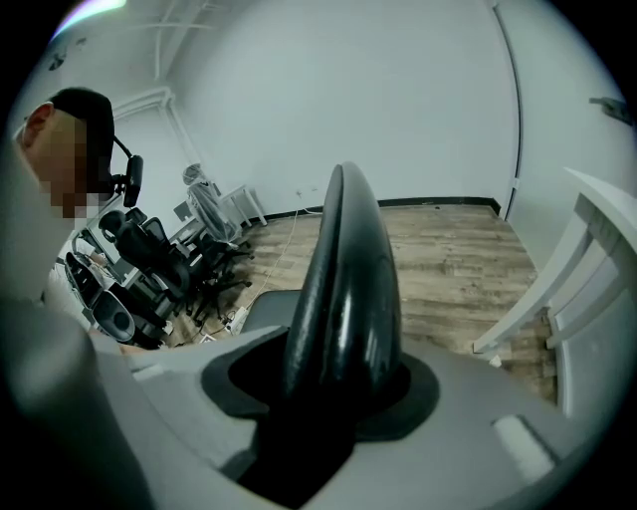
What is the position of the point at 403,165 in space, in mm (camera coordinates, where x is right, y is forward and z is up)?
(785, 1153, 817)

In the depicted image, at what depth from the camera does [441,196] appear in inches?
45.82

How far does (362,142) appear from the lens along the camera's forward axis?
1.169 m

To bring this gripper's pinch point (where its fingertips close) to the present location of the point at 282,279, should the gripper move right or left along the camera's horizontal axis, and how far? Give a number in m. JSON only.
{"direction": "left", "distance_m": 0.303}

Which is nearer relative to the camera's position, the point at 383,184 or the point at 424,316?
the point at 424,316

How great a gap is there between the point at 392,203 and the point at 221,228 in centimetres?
181.0

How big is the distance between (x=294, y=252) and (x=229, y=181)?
1.905 m

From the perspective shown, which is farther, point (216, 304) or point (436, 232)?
point (216, 304)

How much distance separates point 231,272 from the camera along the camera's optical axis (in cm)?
154.4

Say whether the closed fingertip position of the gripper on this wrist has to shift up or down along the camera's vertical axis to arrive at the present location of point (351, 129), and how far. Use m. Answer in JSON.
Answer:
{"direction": "up", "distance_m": 1.191}

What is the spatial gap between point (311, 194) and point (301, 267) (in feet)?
3.355

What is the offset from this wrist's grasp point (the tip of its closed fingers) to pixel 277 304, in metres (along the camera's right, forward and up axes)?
(-0.150, 0.440, -0.137)

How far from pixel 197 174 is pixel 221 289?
1.135 metres

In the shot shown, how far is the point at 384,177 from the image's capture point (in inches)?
51.58

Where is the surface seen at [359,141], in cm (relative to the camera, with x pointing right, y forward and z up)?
(38.4, 117.2, 104.3)

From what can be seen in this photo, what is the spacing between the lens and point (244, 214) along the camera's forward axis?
2563mm

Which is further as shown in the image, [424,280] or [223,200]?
[223,200]

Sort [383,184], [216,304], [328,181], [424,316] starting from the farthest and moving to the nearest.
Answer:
[328,181] → [383,184] → [216,304] → [424,316]

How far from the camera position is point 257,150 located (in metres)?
1.631

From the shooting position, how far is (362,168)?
4.411 feet

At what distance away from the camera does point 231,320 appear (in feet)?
3.379

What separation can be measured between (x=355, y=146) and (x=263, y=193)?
4.921 feet

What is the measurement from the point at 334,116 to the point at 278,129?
0.666m

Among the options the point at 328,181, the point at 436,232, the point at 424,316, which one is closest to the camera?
the point at 424,316

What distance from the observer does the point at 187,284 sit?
830mm

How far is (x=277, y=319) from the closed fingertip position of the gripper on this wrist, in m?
0.446

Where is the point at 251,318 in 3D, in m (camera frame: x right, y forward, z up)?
(-0.259, 0.527, -0.247)
